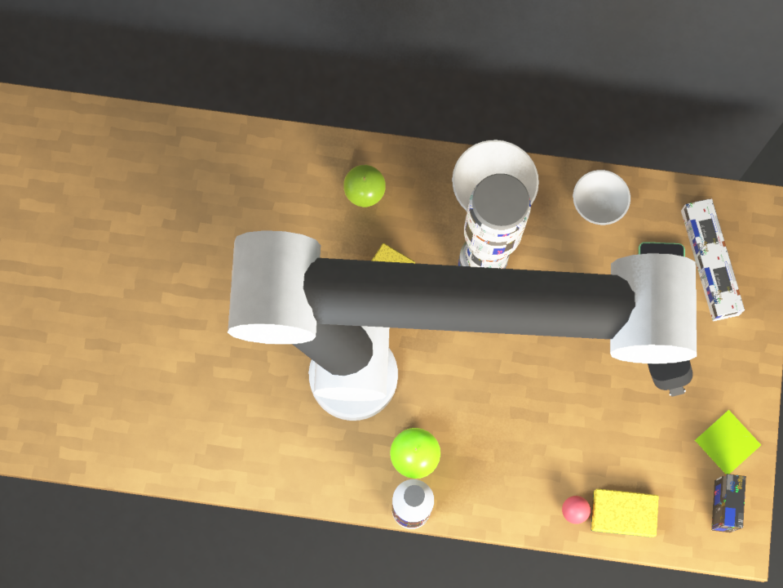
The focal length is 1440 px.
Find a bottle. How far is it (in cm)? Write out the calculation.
Pixel: (412, 503)
Edges: (392, 500), (431, 507)
Span in pixels = sqrt((431 - 392)^2 + (507 - 500)^2) = 40 px
Actual span: about 5.8 cm
Depth = focal length * actual span / span in pixels = 1440 * 5.8 / 40 = 208.8 cm
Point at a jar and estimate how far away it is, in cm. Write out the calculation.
Pixel: (497, 216)
Edges: (468, 206), (524, 225)
Span in pixels = sqrt((524 - 468)^2 + (225 - 206)^2) = 59 px
Actual span: about 8.0 cm
Depth = focal length * actual span / span in pixels = 1440 * 8.0 / 59 = 195.3 cm
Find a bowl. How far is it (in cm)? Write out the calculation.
Pixel: (601, 197)
Edges: (573, 197), (630, 197)
Span in pixels = 630 - 573 = 57 px
Actual span: about 9.1 cm
Depth = focal length * actual span / span in pixels = 1440 * 9.1 / 57 = 229.9 cm
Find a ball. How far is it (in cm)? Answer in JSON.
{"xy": [576, 510], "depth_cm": 217.8}
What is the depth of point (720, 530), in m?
2.198
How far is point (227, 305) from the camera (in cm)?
229.5
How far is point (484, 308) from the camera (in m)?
1.728
